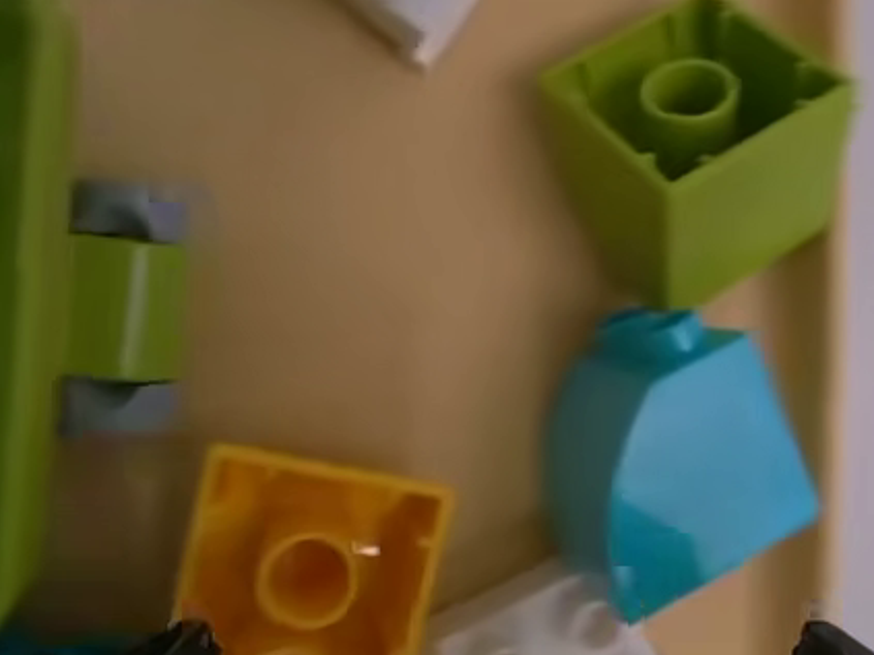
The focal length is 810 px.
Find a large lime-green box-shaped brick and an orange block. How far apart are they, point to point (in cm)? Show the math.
Large lime-green box-shaped brick: pixel (697, 131), depth ~ 11.2 cm
Orange block: pixel (310, 558), depth ~ 10.9 cm
Difference across the image ~ 7.9 cm
Depth difference = 11.2 - 10.9 = 0.3 cm
Straight-line distance = sqrt(difference across the image**2 + depth difference**2) = sqrt(7.9**2 + 0.3**2) = 7.9 cm
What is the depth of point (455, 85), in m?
0.126
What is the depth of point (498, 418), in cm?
13.2
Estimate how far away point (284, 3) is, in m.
0.119
